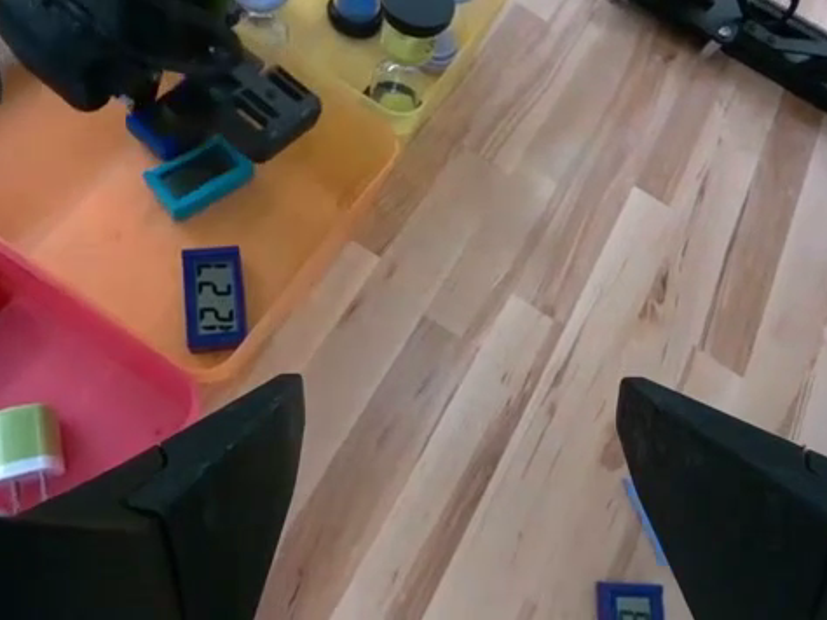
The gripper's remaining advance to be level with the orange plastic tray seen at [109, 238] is 25.0 cm.
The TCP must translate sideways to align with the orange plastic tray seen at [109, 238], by 19.9 cm to the left.
